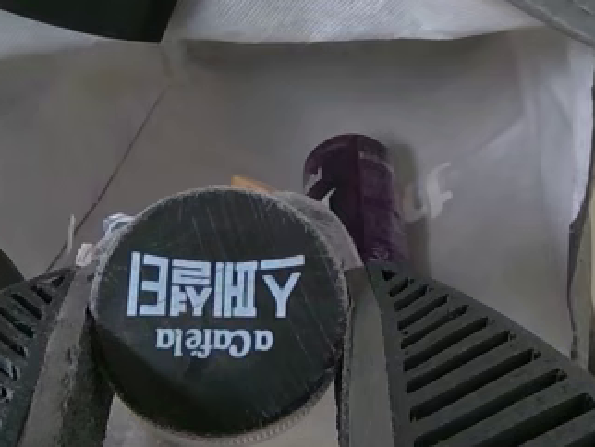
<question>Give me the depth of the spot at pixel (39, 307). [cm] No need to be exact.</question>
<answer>Close to 11 centimeters.</answer>
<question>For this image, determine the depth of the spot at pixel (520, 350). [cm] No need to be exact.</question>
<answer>About 9 centimeters from the camera.</answer>
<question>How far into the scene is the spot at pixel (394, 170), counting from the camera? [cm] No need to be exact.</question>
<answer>Roughly 43 centimeters.</answer>
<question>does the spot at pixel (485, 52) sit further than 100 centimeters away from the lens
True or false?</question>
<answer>false</answer>
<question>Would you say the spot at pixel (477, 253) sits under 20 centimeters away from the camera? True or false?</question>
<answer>false</answer>
